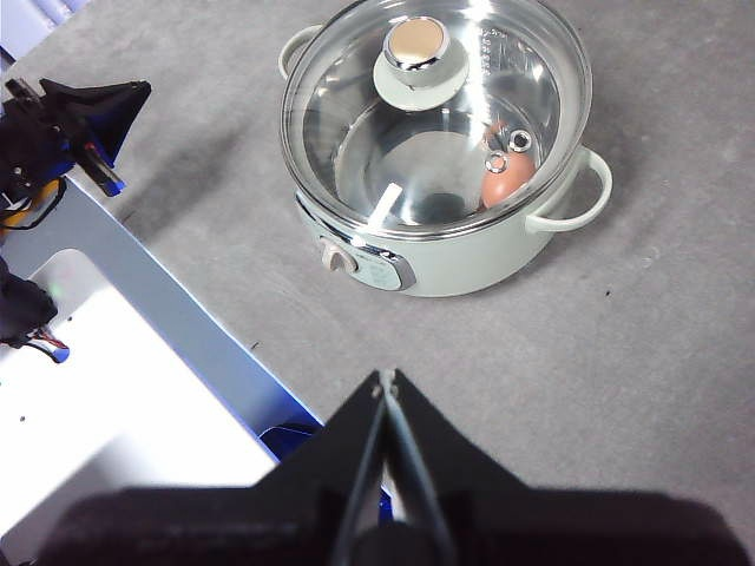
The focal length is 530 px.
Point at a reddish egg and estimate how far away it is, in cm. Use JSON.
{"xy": [499, 185], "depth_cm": 43.5}
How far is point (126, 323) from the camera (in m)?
0.542
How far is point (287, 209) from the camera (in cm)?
56.5
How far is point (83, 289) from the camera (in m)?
0.565
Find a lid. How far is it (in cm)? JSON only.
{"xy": [407, 124], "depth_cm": 53.5}
